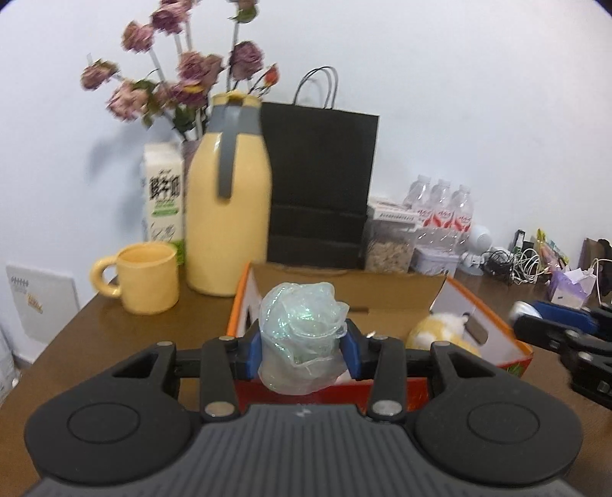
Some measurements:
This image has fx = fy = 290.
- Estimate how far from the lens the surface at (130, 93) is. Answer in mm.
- 345 millimeters
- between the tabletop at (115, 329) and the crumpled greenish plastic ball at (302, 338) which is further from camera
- the tabletop
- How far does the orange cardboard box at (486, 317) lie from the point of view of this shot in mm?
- 328 millimeters
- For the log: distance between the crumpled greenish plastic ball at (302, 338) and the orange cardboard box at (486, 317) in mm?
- 326 millimeters
